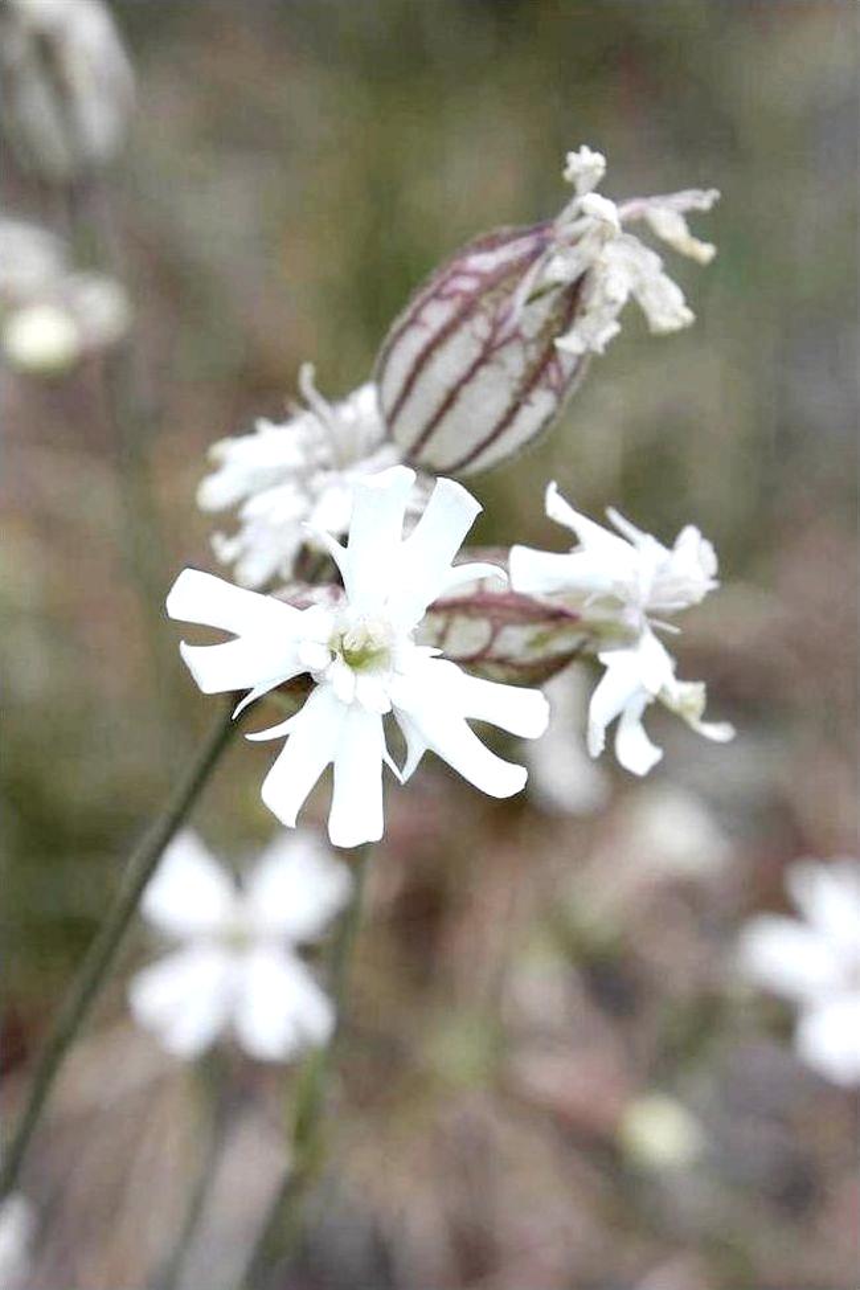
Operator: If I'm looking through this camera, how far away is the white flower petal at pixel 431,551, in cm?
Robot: Approximately 12.3 cm.
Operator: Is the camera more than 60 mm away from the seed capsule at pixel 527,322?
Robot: Yes
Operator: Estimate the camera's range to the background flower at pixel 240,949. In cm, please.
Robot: I'd estimate 21.1 cm.
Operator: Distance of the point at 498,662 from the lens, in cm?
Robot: Approximately 13.2 cm.
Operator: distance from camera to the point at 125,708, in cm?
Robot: 25.6 cm or so.
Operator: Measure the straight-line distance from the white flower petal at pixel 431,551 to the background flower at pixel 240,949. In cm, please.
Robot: approx 9.5 cm
